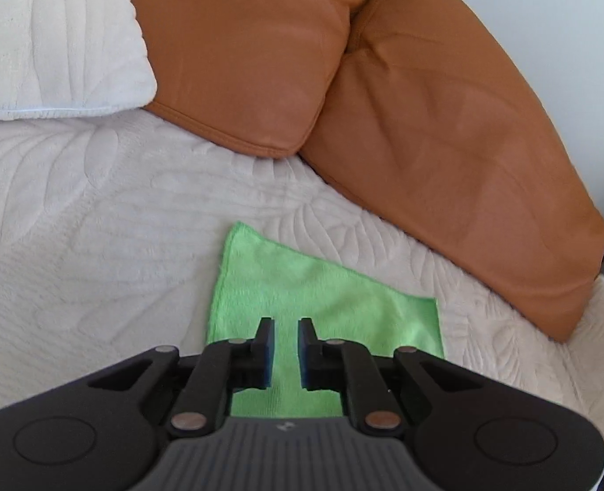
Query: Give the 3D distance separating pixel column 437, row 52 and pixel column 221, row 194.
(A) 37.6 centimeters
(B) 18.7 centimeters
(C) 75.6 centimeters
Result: A
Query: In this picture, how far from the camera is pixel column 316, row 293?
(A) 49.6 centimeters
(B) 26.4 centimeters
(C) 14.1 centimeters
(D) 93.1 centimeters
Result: B
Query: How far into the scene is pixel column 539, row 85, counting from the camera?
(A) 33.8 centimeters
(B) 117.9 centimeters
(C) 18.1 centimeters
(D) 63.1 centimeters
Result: D
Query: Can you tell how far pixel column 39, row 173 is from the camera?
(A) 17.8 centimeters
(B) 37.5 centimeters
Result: A
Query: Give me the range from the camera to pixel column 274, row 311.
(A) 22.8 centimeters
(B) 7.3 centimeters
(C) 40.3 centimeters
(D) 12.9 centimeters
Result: A
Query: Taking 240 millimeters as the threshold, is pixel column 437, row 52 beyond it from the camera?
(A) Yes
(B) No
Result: A
